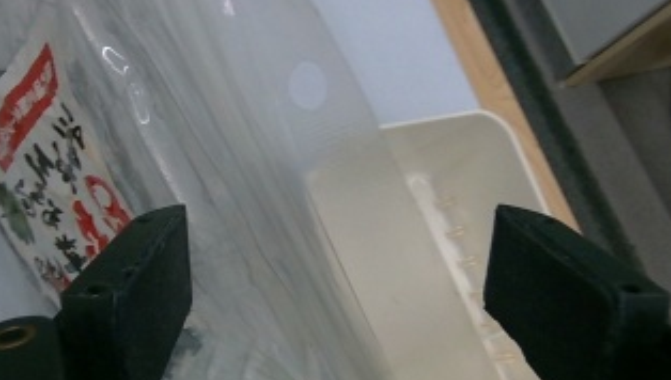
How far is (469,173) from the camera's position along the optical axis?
0.357 m

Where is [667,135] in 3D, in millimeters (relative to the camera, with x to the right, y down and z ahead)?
(1039, -170, 1536)

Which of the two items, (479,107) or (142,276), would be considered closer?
(142,276)

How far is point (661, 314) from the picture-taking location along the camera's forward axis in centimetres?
6.9

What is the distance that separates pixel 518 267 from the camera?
3.65 inches

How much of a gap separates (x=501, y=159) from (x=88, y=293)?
309 millimetres

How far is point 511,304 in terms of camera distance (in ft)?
0.314

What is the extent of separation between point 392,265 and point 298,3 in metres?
0.246

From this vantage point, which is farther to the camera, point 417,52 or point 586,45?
point 586,45

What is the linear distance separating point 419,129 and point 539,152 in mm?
234

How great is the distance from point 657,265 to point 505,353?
122.0 cm

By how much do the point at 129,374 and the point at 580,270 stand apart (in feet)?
0.234

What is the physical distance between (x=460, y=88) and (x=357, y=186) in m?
0.162

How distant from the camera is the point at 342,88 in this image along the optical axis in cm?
40.2

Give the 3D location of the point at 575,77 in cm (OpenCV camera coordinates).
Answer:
(70.9, -33.2, 143.9)

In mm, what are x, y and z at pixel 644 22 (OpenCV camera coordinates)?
(790, -430, 1261)

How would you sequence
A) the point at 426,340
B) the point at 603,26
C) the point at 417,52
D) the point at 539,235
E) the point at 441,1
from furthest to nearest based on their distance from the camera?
the point at 603,26 → the point at 441,1 → the point at 417,52 → the point at 426,340 → the point at 539,235

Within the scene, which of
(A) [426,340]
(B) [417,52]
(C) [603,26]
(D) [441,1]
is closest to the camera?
(A) [426,340]

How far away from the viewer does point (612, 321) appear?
0.070 meters

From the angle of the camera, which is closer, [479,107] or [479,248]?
[479,248]

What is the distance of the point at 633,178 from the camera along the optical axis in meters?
1.413

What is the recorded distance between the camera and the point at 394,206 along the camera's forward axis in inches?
14.65

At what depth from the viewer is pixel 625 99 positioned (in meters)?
1.535
